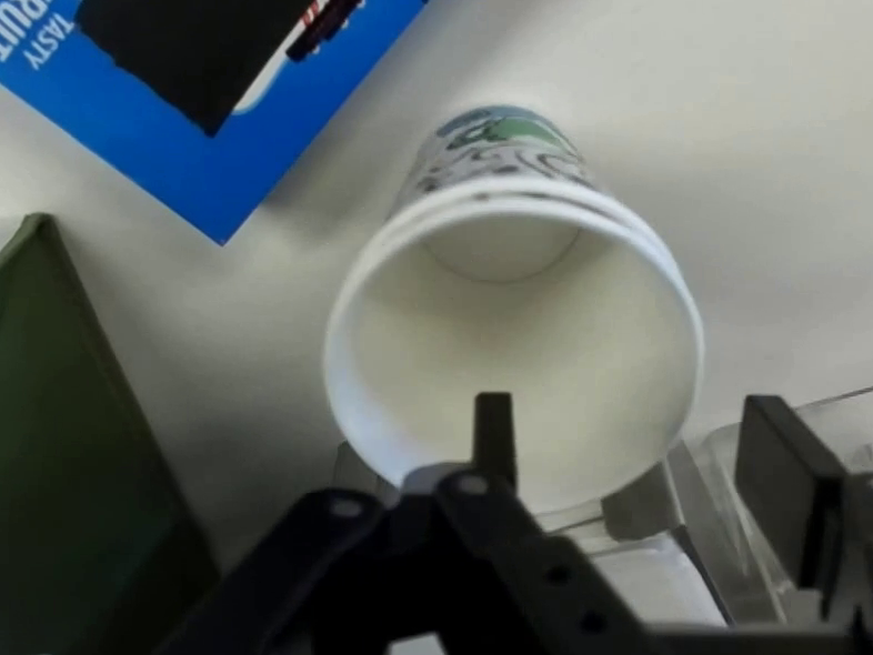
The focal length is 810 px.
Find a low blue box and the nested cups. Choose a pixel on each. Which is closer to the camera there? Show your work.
Low blue box: at (92, 103), depth ≈ 23.8 cm
Nested cups: at (514, 326), depth ≈ 27.1 cm
Comparison: 23.8 < 27.1
Answer: low blue box
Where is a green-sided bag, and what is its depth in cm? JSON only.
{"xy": [4, 494], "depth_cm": 29.4}
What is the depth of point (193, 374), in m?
0.35
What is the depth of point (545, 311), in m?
0.27
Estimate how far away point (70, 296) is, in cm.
31.3
